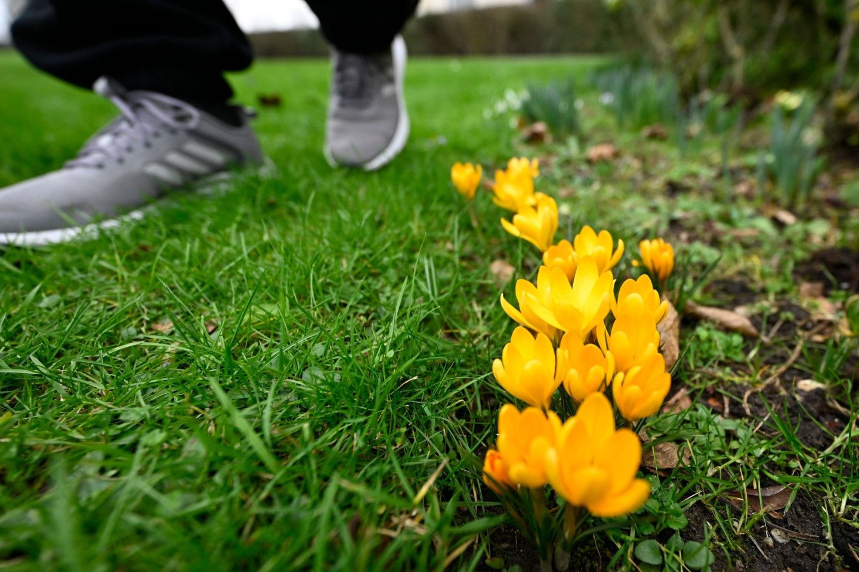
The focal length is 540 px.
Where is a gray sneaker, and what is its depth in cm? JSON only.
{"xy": [368, 108], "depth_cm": 66.3}
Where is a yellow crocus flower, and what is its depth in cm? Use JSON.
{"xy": [597, 462], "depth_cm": 22.9}
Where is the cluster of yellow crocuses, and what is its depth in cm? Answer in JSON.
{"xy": [575, 357], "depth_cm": 26.2}
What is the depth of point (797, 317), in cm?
43.1
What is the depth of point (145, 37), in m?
0.548
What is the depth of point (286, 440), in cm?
27.4
